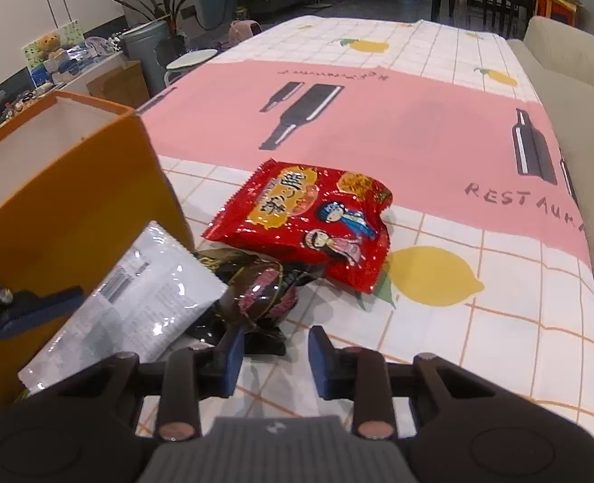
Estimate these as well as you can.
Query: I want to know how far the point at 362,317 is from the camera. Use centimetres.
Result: 18.9 cm.
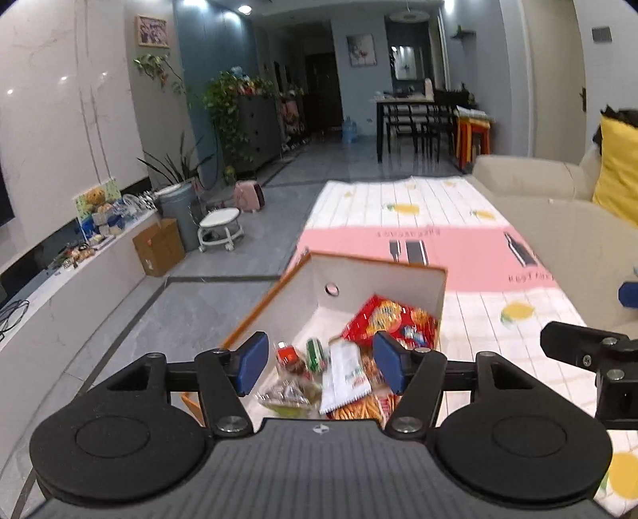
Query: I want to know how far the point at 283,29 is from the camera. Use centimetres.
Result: 392.0 cm.
